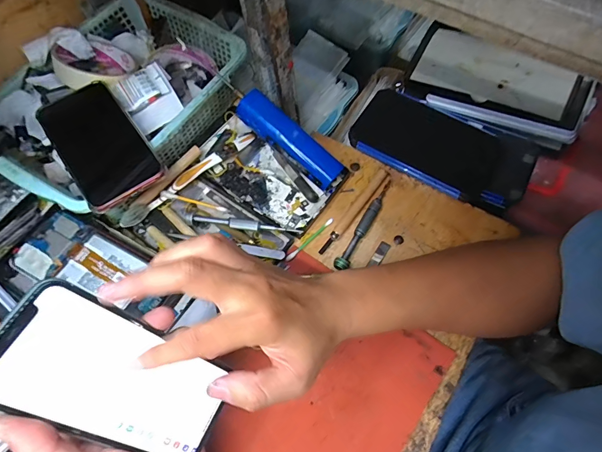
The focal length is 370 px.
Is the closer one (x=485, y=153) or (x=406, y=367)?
(x=406, y=367)

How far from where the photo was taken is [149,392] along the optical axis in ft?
0.866

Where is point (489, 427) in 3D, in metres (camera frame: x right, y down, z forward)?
(0.231, 0.246, 0.419)

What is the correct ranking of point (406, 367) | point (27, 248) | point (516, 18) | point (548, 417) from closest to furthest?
point (516, 18)
point (548, 417)
point (406, 367)
point (27, 248)

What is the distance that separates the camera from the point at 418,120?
502 millimetres

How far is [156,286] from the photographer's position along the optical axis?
0.776ft

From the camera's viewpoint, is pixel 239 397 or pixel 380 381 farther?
pixel 380 381

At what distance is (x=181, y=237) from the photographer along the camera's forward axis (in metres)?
0.418

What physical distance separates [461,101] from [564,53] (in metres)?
0.206

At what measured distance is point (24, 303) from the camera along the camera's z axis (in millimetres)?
228

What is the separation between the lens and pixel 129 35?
19.73 inches

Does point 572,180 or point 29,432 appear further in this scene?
point 572,180

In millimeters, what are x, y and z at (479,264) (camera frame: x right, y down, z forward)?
(160, 34, 316)

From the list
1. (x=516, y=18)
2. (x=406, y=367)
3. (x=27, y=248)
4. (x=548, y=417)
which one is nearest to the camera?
(x=516, y=18)

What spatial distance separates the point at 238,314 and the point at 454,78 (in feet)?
1.274

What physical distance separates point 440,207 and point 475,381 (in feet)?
0.813

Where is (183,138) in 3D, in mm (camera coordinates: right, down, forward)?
(-132, -98, 447)

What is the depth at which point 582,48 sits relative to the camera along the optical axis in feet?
0.754

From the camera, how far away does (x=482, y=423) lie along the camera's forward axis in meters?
0.425

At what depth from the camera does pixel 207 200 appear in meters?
0.445

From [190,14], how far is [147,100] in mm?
126

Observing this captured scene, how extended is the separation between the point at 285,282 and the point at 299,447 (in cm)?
16.6

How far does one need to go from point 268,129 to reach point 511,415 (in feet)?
1.486
